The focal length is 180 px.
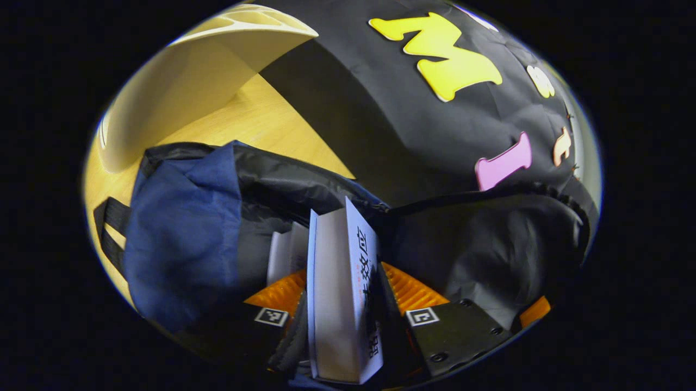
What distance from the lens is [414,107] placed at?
0.345 meters

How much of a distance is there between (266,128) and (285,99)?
0.180 meters

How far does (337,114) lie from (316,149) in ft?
0.368

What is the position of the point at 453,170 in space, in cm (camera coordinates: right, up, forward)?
(30.7, 9.1, 42.3)

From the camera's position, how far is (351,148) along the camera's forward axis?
438mm

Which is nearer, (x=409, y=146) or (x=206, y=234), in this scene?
(x=206, y=234)

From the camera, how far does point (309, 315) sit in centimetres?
8.0

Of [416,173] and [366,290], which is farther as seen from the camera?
[416,173]

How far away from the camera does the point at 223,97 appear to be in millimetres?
144

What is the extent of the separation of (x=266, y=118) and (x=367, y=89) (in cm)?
23.7

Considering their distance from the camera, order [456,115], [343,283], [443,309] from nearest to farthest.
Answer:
[443,309] → [343,283] → [456,115]

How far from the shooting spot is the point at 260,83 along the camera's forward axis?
278 millimetres

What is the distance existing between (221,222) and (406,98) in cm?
44.3

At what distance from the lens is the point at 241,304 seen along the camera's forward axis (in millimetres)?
61

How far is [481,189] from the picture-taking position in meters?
0.412

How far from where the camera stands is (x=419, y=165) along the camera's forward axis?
43.9 centimetres

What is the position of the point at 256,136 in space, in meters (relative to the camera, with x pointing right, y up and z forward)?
(-0.140, 0.108, 0.225)

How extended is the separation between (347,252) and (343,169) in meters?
0.386

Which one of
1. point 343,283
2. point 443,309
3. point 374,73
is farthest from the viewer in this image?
point 374,73

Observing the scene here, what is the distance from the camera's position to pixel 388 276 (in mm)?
116

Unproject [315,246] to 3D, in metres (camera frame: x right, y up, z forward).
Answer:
(-0.023, -0.039, 0.117)

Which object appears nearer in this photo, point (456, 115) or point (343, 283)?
point (343, 283)

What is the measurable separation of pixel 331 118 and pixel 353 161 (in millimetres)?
147
